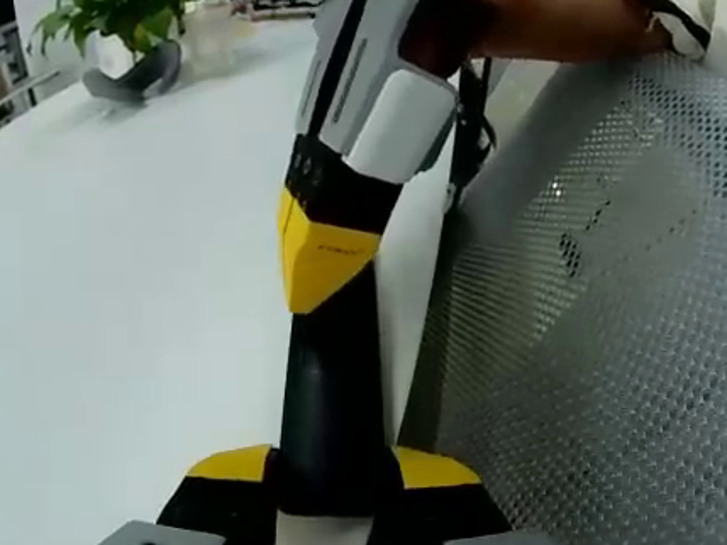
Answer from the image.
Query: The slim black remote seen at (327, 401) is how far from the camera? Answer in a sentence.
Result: The image puts the slim black remote seen at (327, 401) at a depth of 11.8 cm.
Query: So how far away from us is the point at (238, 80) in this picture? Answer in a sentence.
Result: The distance between the camera and the point at (238, 80) comes out to 47.4 cm.
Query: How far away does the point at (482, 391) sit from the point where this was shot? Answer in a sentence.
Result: The depth at the point at (482, 391) is 14.2 cm.
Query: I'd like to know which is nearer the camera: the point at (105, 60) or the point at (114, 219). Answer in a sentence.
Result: Of the two, the point at (105, 60) and the point at (114, 219), the one nearest the camera is the point at (114, 219).
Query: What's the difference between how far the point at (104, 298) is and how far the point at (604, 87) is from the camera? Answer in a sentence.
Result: The point at (104, 298) sits deeper in the scene than the point at (604, 87), by 4.7 cm.
